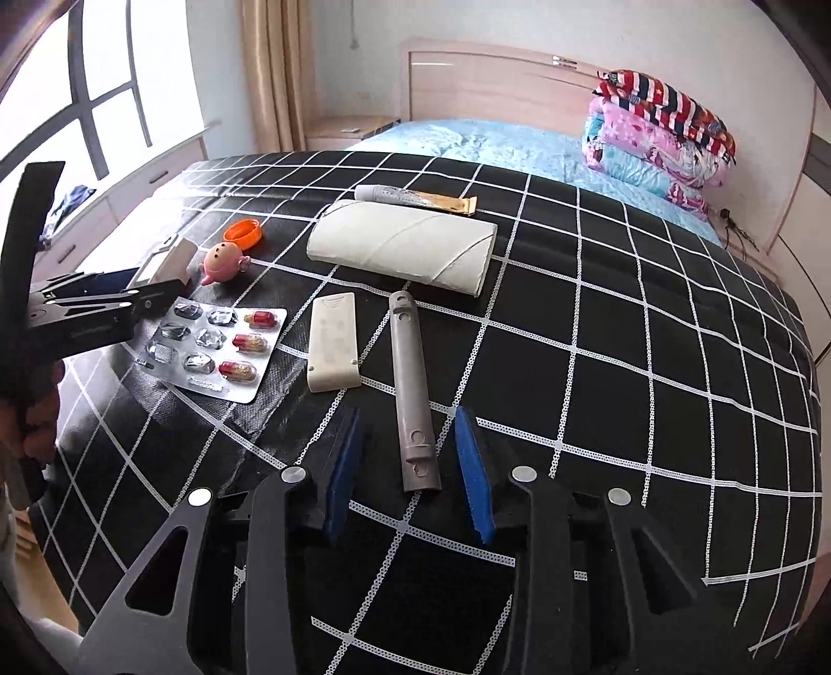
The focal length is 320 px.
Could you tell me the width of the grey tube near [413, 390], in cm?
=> 1.3 centimetres
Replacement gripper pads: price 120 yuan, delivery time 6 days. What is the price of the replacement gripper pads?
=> The replacement gripper pads are priced at 120 yuan.
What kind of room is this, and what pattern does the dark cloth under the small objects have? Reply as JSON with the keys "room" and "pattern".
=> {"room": "bedroom", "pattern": "white grid lines on black"}
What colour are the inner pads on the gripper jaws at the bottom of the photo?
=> Blue
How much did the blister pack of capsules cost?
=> The photo doesn't show what the capsules cost, so I can't tell.
